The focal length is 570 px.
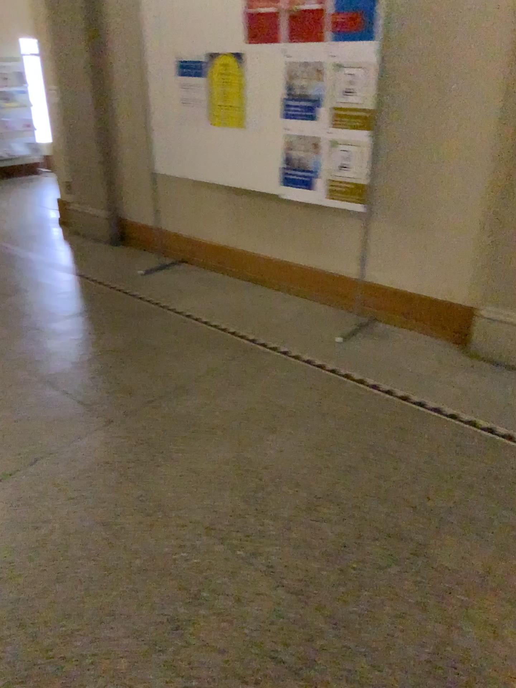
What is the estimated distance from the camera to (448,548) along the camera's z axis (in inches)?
75.0

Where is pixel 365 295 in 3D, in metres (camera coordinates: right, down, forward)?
(0.70, -0.26, 3.68)

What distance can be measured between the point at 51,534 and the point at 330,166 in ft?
7.81

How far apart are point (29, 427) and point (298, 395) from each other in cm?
125

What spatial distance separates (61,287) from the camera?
165 inches

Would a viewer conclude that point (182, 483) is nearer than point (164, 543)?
No

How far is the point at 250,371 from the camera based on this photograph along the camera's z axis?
9.90ft

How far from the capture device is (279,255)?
4.07 m

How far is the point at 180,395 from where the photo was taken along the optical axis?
280cm

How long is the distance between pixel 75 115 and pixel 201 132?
168 centimetres

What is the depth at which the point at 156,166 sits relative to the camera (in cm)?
425

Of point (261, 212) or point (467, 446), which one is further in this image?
point (261, 212)

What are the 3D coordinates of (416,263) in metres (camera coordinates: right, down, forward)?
(0.94, -0.43, 3.37)

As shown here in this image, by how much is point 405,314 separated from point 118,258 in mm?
2541

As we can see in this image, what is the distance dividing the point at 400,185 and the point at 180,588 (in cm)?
249

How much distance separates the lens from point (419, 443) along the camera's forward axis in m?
2.42

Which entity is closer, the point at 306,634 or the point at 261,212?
the point at 306,634

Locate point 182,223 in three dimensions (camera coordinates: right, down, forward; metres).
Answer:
(-0.61, -0.93, 4.66)

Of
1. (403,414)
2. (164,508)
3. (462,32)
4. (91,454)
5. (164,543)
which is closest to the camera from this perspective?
(164,543)

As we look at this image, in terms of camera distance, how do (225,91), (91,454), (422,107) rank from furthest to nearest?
(225,91) > (422,107) > (91,454)

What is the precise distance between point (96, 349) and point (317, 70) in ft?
6.48

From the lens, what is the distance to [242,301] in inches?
155

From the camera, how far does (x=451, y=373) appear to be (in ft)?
9.73
